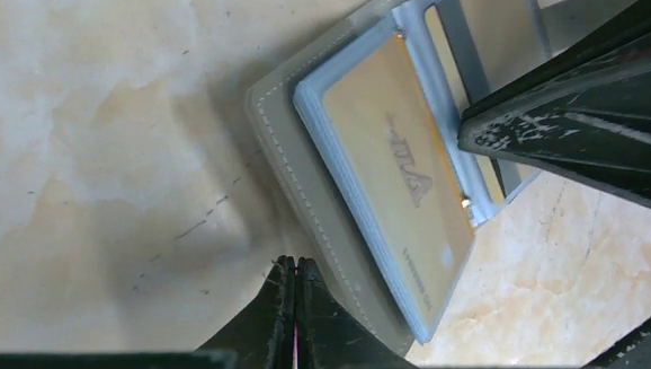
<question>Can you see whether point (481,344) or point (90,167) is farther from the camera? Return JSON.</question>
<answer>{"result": "point (481,344)"}</answer>
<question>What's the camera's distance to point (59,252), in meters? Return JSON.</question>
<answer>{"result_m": 0.123}</answer>
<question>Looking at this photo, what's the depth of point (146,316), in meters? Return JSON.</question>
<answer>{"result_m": 0.137}</answer>
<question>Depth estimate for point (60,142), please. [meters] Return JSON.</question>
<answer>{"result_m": 0.123}</answer>
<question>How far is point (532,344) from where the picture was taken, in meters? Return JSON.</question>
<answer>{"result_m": 0.247}</answer>
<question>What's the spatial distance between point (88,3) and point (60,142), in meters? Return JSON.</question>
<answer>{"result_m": 0.037}</answer>
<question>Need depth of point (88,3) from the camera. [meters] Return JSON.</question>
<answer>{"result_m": 0.125}</answer>
